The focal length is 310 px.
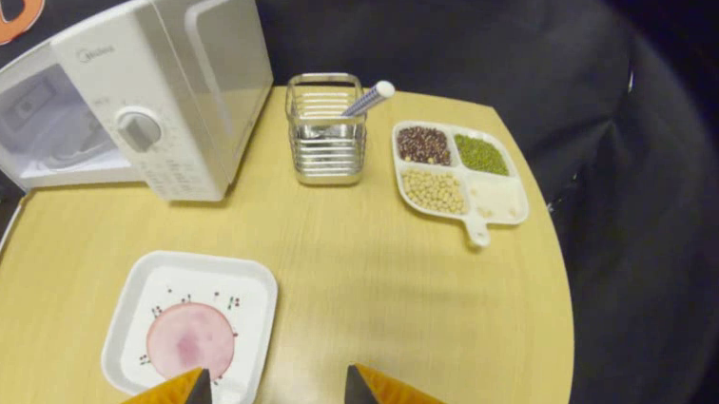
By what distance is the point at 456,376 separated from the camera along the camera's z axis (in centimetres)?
21.4

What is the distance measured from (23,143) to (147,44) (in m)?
0.381

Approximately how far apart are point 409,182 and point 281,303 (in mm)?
193

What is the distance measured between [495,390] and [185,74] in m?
0.392

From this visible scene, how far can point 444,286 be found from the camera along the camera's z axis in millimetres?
269

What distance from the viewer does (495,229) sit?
1.047 ft

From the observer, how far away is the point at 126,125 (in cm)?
18.0

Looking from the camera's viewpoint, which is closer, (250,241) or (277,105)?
(250,241)

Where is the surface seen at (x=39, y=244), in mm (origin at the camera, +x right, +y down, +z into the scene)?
(-425, 43, 240)

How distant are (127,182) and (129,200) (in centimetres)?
4.0

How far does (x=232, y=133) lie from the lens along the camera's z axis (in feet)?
0.966

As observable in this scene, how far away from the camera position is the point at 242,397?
0.581ft

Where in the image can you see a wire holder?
(324, 128)

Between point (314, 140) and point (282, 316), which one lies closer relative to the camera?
point (282, 316)

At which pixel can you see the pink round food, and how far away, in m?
[190, 337], 0.201 m

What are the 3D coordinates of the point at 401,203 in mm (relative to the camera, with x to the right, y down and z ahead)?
(46, 1, 326)

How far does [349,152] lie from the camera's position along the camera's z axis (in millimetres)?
321

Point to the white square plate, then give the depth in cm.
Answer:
(244, 282), 24.6 cm

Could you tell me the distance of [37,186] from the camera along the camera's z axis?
28.8 cm

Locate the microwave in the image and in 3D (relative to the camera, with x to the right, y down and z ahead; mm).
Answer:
[158, 96], at (-134, -95, 174)
